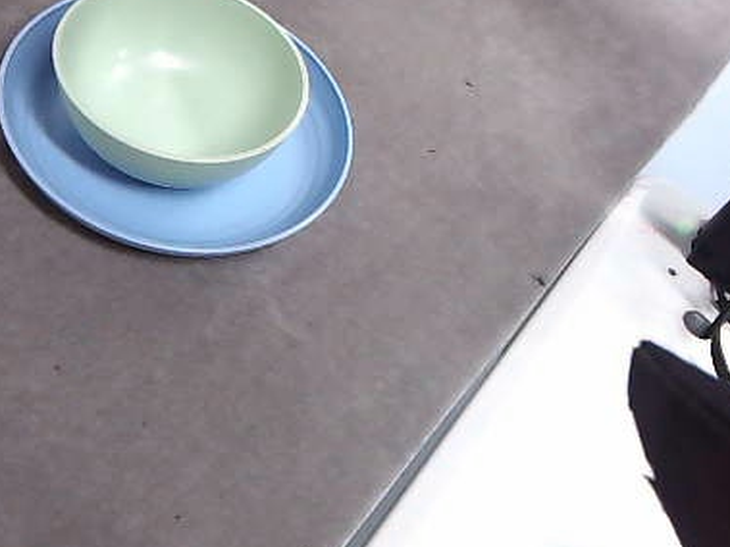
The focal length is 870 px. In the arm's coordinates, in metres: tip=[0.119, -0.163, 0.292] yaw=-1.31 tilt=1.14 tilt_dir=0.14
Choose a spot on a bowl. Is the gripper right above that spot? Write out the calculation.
Bowl: at (176, 78)
Where the gripper would land: below the image
Gap right in the image ~ -0.019 m
Gap up in the image ~ 0.334 m
Image right, in the arm's axes = (cos(yaw), sin(yaw)) = (cos(-1.31), sin(-1.31)) = (0.258, -0.966)
Image up, in the arm's axes = (-sin(yaw), cos(yaw)) = (0.966, 0.258)
Move = gap right * image right + gap up * image up = -0.019 * (0.258, -0.966) + 0.334 * (0.966, 0.258) = (0.318, 0.105) m
New position = tip + move = (0.119, -0.163) + (0.318, 0.105) = (0.437, -0.058) m
Length of the move = sqrt(0.318**2 + 0.105**2) = 0.335 m
Lined up (within 0.02 m)? 0.335 >= 0.02, so no
